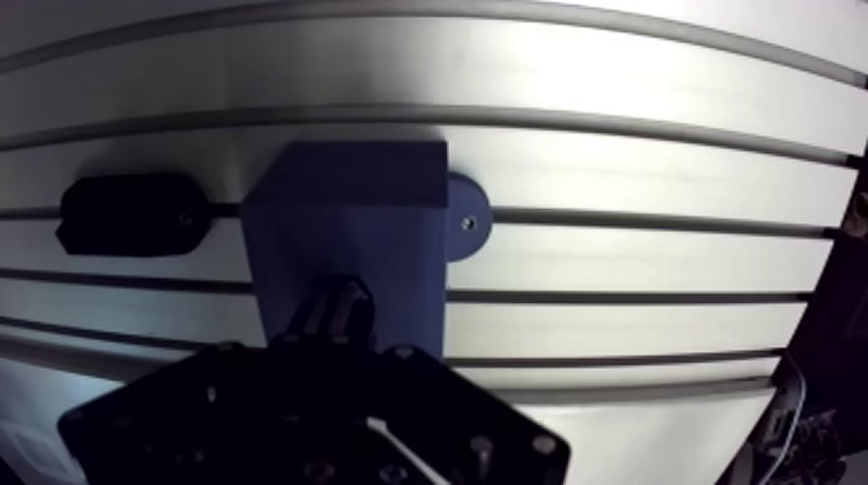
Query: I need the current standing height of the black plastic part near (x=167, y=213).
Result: 2.1 centimeters
